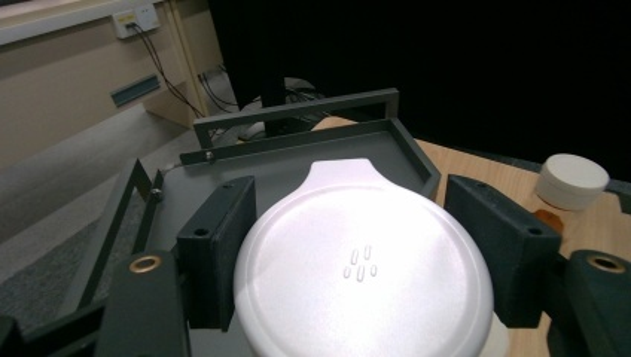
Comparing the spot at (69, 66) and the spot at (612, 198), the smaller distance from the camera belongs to the spot at (612, 198).
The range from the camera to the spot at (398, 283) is 7.5 cm.
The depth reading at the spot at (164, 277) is 6.2 cm.
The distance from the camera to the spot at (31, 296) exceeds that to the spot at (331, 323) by 107.8 cm.
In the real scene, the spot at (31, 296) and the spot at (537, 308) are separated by 156.2 cm, point to point.
